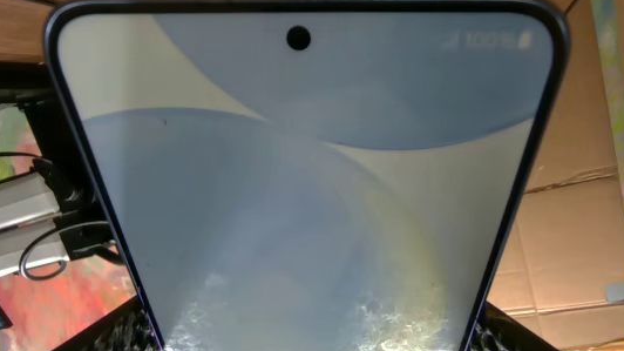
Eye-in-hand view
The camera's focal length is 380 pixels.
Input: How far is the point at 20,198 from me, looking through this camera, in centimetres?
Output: The camera is 46.8 cm from the point at 20,198.
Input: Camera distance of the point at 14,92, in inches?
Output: Roughly 15.3 in from the viewpoint.
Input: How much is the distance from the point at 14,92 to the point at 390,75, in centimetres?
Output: Roughly 46.0 cm.
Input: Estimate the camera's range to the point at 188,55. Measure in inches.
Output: Maybe 2.2 in.
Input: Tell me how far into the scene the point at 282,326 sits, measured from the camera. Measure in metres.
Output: 0.087 m, roughly.
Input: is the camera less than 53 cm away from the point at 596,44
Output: no
